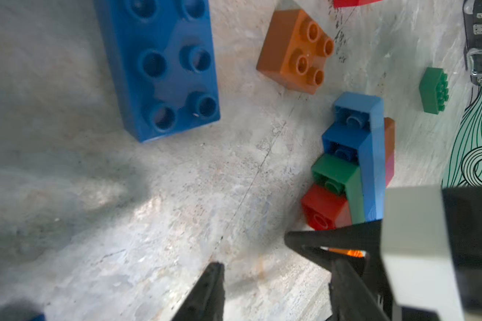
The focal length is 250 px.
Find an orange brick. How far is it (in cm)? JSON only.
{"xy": [297, 47], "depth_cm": 12.6}
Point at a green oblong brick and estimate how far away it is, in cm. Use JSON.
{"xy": [332, 169], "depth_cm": 19.0}
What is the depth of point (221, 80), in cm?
12.2
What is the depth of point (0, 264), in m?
0.080
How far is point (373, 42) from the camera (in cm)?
22.1
